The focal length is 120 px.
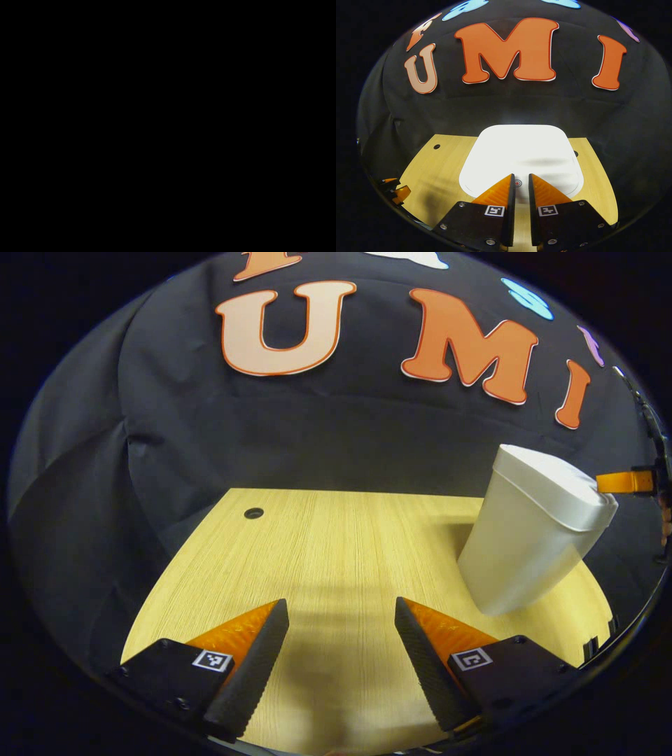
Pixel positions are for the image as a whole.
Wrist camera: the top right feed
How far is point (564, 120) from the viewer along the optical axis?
0.454 m

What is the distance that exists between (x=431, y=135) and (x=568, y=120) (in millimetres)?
898

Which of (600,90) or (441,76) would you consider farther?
(441,76)

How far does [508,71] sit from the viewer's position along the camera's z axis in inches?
13.07

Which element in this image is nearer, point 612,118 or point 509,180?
point 509,180

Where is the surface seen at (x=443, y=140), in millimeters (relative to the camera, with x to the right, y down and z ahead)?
(-404, 104, 667)

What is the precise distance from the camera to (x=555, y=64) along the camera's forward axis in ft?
0.925

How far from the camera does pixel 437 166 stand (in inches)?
18.77

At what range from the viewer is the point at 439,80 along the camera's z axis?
0.392 metres

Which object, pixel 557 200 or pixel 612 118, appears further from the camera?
pixel 612 118

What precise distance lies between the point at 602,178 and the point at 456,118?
776 millimetres

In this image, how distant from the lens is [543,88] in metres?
0.360

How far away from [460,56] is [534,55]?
0.848 ft

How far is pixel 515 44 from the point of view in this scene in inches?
10.07

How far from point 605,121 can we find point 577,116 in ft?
0.624

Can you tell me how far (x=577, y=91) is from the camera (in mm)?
336

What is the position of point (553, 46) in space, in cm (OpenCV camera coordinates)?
(14.0, -28.3, 23.7)
